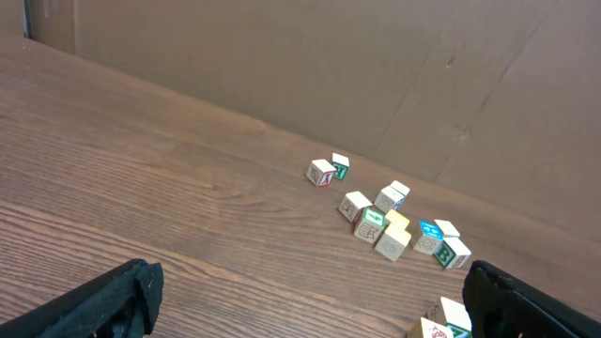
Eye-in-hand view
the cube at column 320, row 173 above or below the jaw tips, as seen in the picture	Above
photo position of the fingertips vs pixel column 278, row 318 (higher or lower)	Higher
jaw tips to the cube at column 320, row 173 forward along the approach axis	0.35 m
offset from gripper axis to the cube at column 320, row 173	Right by 0.03 m; down by 0.14 m
